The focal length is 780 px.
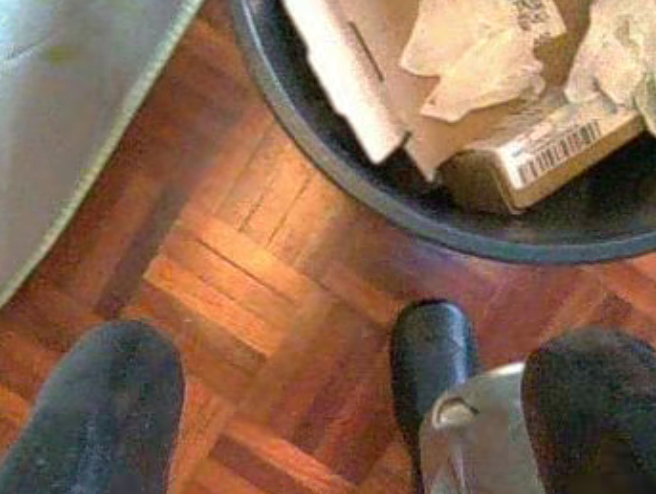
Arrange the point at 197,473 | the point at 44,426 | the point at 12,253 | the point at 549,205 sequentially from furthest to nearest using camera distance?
the point at 197,473, the point at 12,253, the point at 549,205, the point at 44,426

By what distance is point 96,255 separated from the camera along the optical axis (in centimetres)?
63.6

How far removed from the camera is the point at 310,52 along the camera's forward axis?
1.381 feet

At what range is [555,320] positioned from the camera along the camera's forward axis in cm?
62.9

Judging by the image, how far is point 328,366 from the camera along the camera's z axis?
0.633m

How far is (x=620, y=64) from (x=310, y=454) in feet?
1.237

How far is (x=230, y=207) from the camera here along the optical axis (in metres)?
0.632

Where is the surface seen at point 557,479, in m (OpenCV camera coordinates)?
(0.028, 0.028, 0.093)

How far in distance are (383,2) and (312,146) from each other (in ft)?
0.504

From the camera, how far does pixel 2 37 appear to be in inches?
15.73

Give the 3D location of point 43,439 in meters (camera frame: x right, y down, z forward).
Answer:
(-0.026, 0.018, 0.069)

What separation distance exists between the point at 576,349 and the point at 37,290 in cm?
60.9

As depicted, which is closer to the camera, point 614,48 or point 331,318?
point 614,48

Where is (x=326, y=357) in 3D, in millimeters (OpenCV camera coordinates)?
(-2, 92, 633)

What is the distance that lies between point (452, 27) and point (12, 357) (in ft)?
1.442

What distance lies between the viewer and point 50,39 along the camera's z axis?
44.4 cm

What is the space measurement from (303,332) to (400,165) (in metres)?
0.223

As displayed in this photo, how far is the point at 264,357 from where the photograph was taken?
63.7 centimetres

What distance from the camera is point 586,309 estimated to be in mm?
629

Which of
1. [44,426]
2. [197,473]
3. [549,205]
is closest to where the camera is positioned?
[44,426]

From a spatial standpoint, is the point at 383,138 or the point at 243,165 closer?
the point at 383,138

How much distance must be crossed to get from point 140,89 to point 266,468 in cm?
32.3

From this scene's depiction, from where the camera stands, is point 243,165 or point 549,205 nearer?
point 549,205
